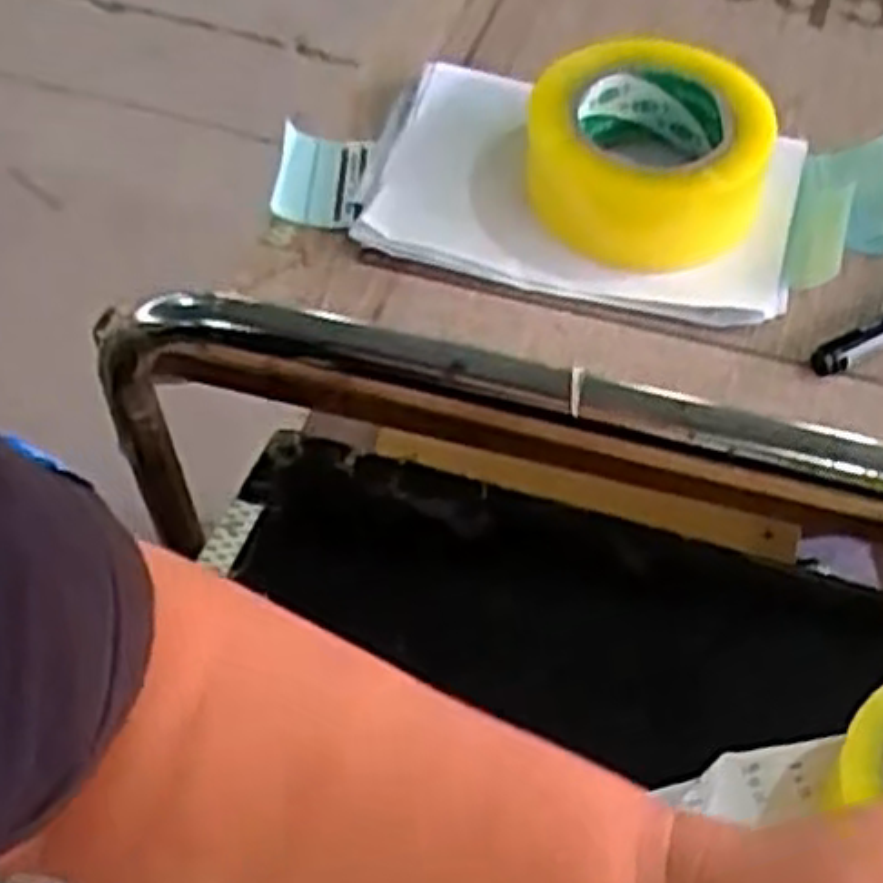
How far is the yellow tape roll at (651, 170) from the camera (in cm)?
63.3
